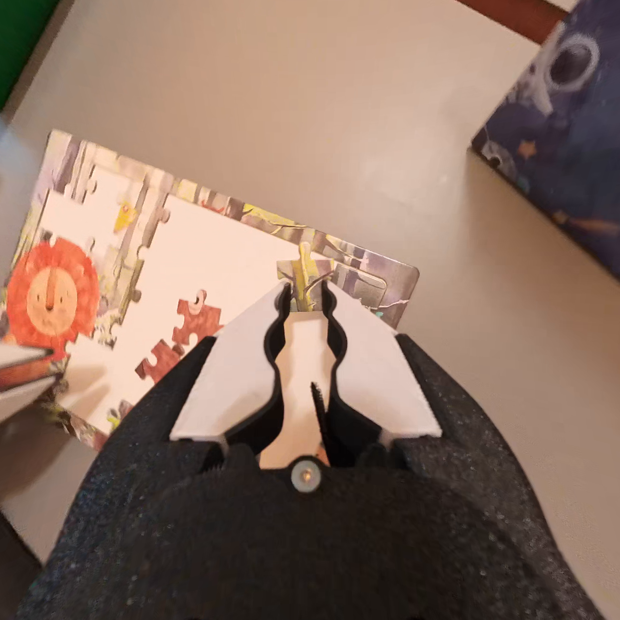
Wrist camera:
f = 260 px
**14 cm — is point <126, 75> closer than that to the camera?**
No

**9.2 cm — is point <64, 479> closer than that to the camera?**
No

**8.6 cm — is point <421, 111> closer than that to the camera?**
No

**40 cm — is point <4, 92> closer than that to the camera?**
Yes

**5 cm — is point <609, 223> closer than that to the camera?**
No

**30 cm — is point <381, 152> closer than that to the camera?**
Yes

